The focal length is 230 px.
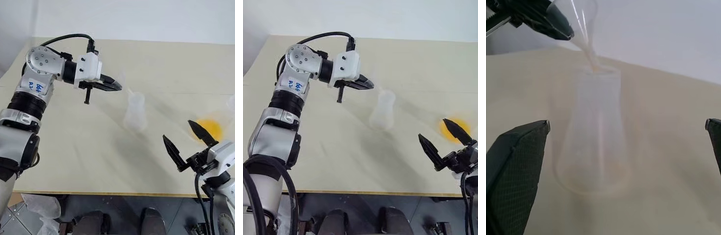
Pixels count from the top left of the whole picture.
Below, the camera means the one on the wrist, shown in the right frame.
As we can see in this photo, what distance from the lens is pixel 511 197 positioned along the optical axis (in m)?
0.07

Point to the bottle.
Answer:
(592, 133)

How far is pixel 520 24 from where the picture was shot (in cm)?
25.7

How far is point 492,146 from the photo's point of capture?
2.82 inches

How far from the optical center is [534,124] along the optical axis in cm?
9.7

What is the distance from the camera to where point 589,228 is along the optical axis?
19.8 cm

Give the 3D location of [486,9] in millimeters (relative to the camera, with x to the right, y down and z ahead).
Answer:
(-122, -113, 245)

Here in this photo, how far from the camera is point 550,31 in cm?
23.6

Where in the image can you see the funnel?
(573, 9)

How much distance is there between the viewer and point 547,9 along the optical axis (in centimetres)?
22.7

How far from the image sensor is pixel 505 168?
2.46 inches

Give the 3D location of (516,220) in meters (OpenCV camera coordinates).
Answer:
(-0.026, 0.030, 0.070)
